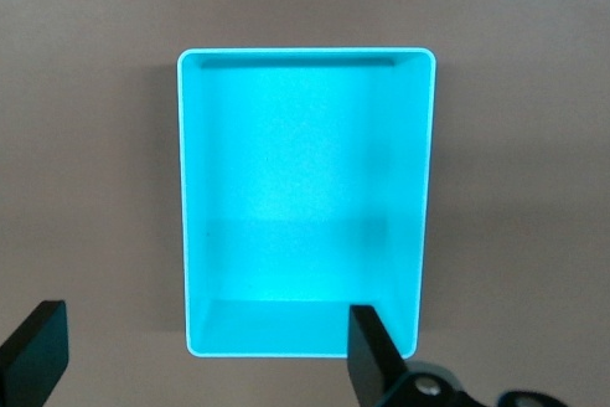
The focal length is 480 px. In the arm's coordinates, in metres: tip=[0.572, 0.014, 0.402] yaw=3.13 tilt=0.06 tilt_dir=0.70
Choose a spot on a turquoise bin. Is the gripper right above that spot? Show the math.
Turquoise bin: pixel (305, 143)
Going straight down, the gripper lands at: (246, 138)
Error right in the image ≈ 0.069 m
Error up in the image ≈ -0.006 m
Image right, in the arm's axes = (cos(yaw), sin(yaw)) = (cos(3.13), sin(3.13)) = (-1.000, 0.012)
Image up, in the arm's axes = (-sin(yaw), cos(yaw)) = (-0.012, -1.000)
Move = error right × image right + error up × image up = 0.069 × (-1.000, 0.012) + (-0.006) × (-0.012, -1.000) = (-0.069, 0.007) m
New position = tip + move = (0.572, 0.014) + (-0.069, 0.007) = (0.503, 0.021) m
Length of the move = √((-0.069)² + 0.007²) = 0.069 m
Lined up (within 0.02 m)? 0.069 ≥ 0.02, so no
